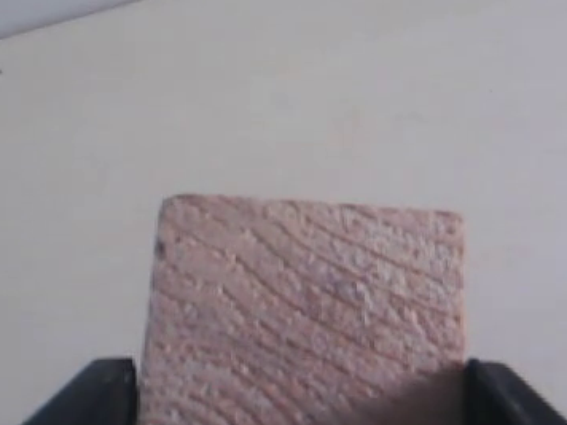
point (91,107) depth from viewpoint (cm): 32
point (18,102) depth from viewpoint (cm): 31
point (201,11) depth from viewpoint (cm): 34
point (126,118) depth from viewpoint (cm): 32
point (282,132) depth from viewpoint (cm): 33
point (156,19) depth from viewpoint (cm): 33
